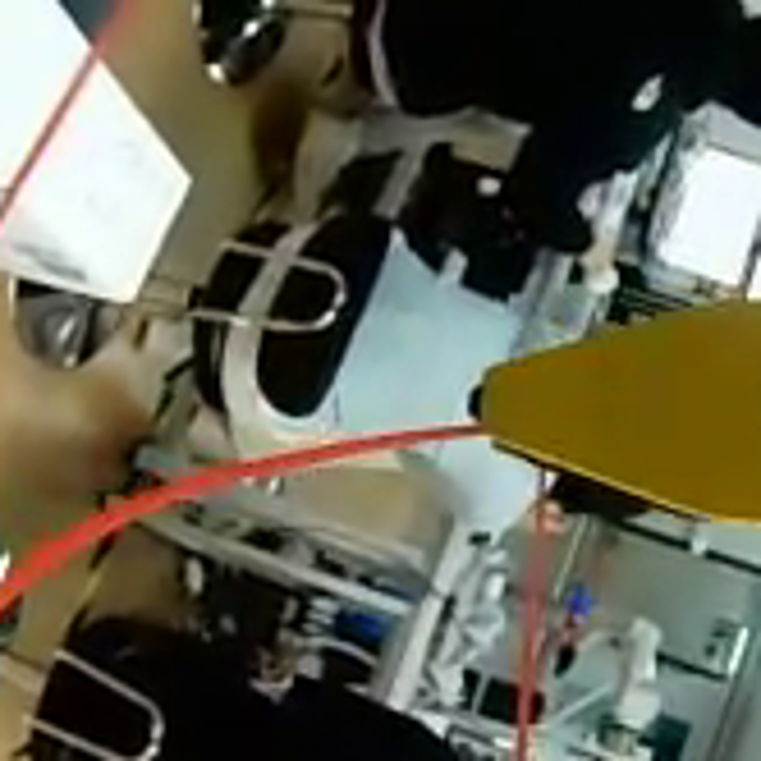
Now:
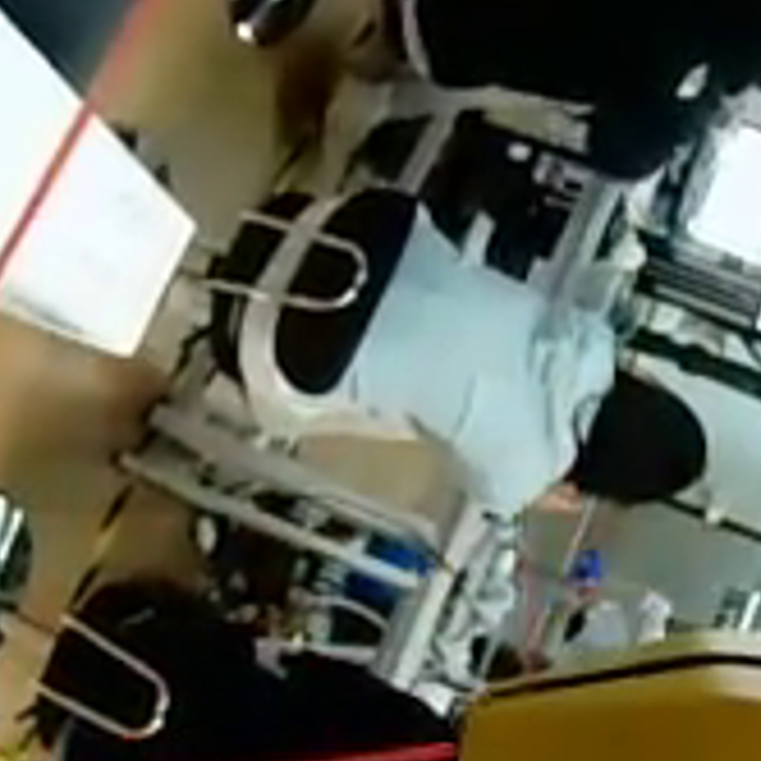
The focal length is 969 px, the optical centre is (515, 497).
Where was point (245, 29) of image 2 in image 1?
[216, 69]
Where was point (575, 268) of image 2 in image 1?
[549, 291]
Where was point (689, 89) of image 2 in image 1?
[646, 100]
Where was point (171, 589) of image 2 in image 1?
[162, 630]
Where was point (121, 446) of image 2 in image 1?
[107, 488]
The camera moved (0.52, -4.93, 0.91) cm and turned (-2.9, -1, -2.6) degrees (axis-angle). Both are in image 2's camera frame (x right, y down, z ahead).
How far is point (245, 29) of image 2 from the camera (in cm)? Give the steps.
In image 1: (216, 69)
Lens distortion: too large to triangulate
Depth by eye ~ 170.0 cm
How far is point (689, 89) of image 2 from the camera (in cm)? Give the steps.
In image 1: (646, 100)
Lens distortion: too large to triangulate
Depth by eye ~ 141.0 cm
